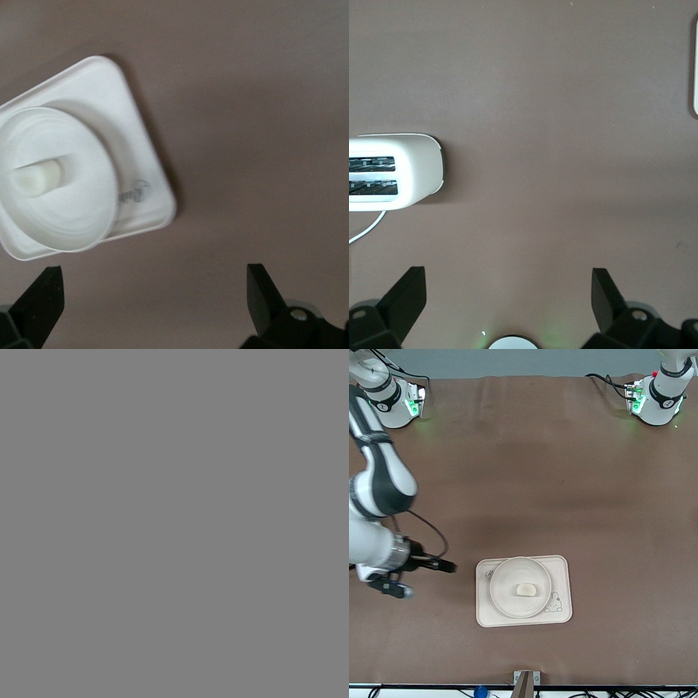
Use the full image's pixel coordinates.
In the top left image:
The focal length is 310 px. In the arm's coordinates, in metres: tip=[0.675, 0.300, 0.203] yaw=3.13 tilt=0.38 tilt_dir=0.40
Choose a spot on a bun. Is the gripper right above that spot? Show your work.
Bun: pixel (38, 178)
Where the gripper would land: (227, 165)
Offset right in the picture ≈ -0.242 m
Offset up in the picture ≈ -0.032 m
Picture right, in the arm's axes = (cos(yaw), sin(yaw)) = (cos(3.13), sin(3.13)) = (-1.000, 0.012)
Picture up, in the arm's axes = (-sin(yaw), cos(yaw)) = (-0.012, -1.000)
Move = offset right × picture right + offset up × picture up = -0.242 × (-1.000, 0.012) + (-0.032) × (-0.012, -1.000) = (0.242, 0.029) m
Target = tip + move = (0.675, 0.300) + (0.242, 0.029) = (0.917, 0.329) m
Distance to move = √(0.242² + 0.029²) = 0.244 m
Lined up (within 0.02 m)? 0.244 ≥ 0.02, so no
